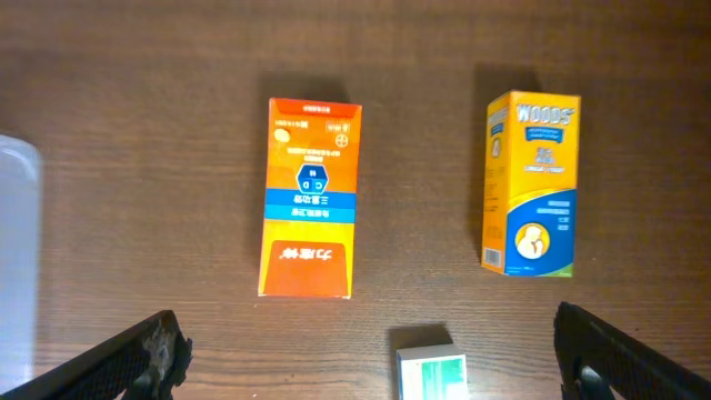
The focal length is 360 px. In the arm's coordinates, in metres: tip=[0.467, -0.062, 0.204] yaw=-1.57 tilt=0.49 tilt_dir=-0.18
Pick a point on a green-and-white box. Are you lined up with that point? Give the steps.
Green-and-white box: at (430, 366)
Going straight down, the gripper lands at: (330, 257)
Gap right in the image ≈ 0.082 m
Gap up in the image ≈ -0.089 m
Image right, in the arm's axes = (cos(yaw), sin(yaw)) = (cos(-1.57), sin(-1.57)) = (0.001, -1.000)
Image up, in the arm's axes = (-sin(yaw), cos(yaw)) = (1.000, 0.001)
Move = gap right × image right + gap up × image up = 0.082 × (0.001, -1.000) + (-0.089) × (1.000, 0.001) = (-0.089, -0.082) m
New position = tip + move = (0.467, -0.062) + (-0.089, -0.082) = (0.378, -0.144) m
Distance to move = √((-0.089)² + (-0.082)²) = 0.121 m
Lined up (within 0.02 m)? 0.121 ≥ 0.02, so no
